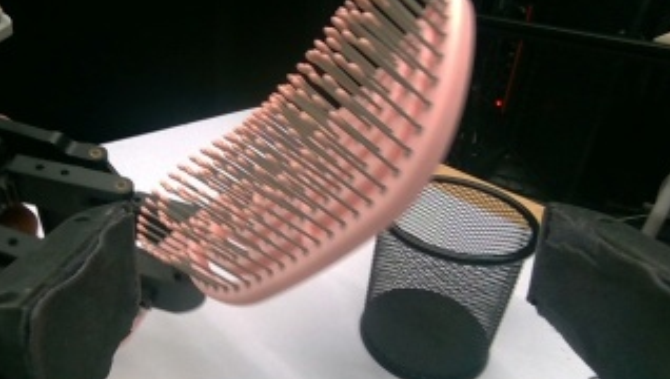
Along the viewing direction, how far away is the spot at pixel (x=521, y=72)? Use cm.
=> Around 196 cm.
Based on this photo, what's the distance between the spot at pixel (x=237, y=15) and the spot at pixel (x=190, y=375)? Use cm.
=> approx 129 cm
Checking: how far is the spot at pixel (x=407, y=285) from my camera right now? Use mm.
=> About 253 mm.
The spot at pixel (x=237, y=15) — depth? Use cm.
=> Depth: 136 cm.
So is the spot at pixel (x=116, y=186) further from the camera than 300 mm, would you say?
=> no
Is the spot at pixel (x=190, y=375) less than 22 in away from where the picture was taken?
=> yes
